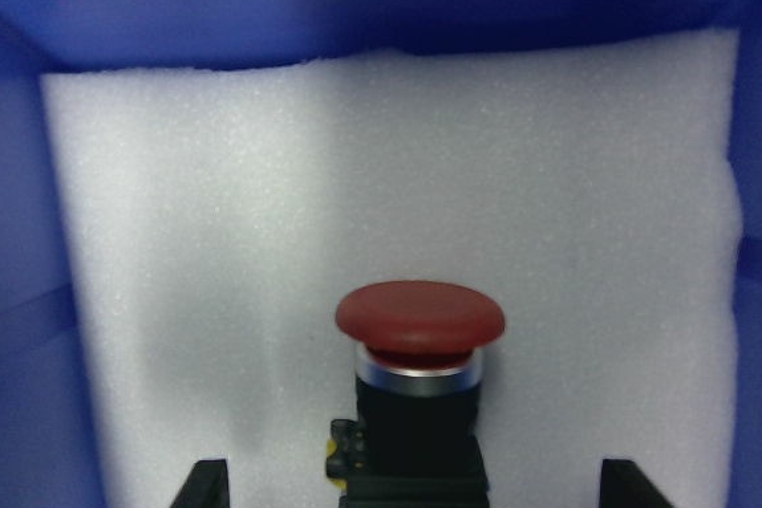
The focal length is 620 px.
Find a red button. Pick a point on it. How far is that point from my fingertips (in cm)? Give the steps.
Where the fingertips would meet: at (420, 472), depth ≈ 16.0 cm
Red button: at (414, 322), depth ≈ 12.7 cm
Ahead = object depth - fingertip depth = 12.7 - 16.0 = -3.3 cm
Right of the fingertips ≈ -0.4 cm
Down from the fingertips ≈ -4.3 cm
Straight-line distance = sqrt(ahead^2 + right^2 + down^2) = sqrt((-3.3)^2 + (-0.4)^2 + (-4.3)^2) = 5.4 cm
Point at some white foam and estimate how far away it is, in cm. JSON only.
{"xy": [556, 182], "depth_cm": 15.6}
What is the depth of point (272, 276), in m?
0.161
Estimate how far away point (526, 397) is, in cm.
16.6
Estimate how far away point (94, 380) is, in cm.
16.5
